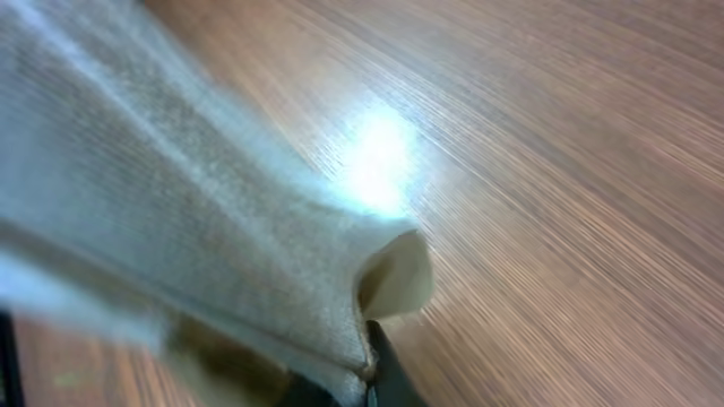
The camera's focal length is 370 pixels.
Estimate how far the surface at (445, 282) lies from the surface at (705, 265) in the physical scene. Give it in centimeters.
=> 16.2
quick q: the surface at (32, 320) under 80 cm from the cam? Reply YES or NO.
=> YES
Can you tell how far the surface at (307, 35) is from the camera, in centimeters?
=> 42.5
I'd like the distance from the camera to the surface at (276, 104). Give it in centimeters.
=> 39.7
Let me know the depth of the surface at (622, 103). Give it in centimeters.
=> 28.5
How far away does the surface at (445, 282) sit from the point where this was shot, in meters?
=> 0.274
